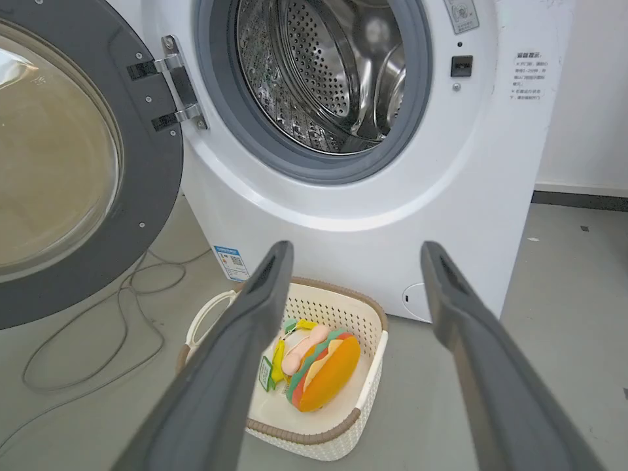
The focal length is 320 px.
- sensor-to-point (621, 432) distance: 42.1 cm
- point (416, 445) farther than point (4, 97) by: 9.6 cm
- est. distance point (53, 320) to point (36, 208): 60.8 cm
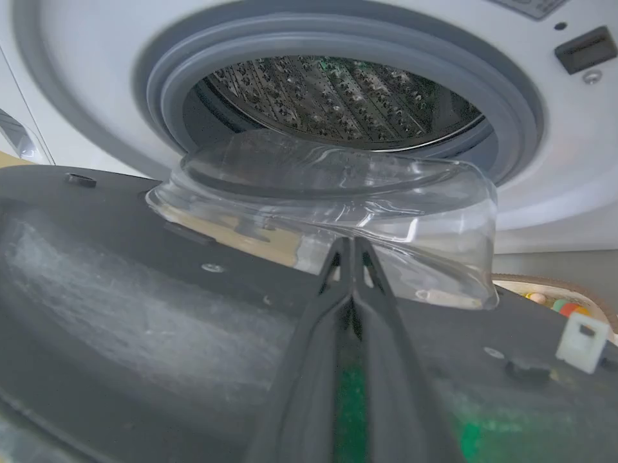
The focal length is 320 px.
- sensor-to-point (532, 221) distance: 33.7 cm
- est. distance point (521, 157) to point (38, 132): 44.3 cm
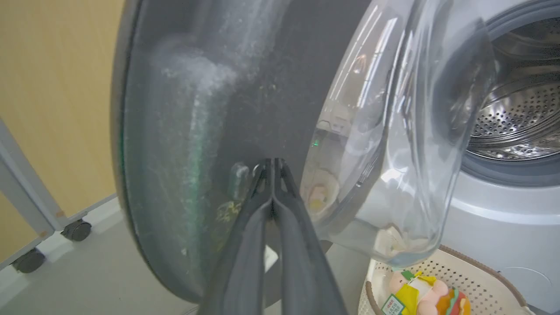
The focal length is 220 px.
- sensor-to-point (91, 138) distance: 66.6 cm
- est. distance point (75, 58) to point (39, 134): 24.3 cm
